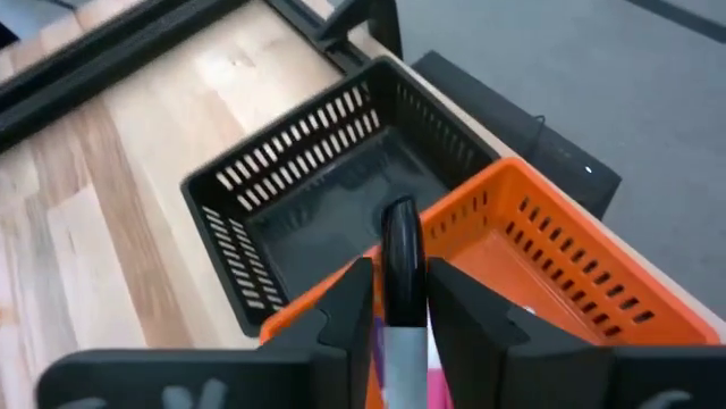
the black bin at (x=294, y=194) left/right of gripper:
left
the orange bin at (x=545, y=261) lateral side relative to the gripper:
right
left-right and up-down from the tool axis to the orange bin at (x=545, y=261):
right 88 millimeters, down 43 millimeters
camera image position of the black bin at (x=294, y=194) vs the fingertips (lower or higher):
higher
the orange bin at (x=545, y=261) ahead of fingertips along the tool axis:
81 millimeters
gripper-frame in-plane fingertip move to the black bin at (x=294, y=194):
left 61 millimeters, down 30 millimeters
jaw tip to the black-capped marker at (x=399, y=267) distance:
11 millimeters
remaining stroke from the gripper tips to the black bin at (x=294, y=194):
156 millimeters
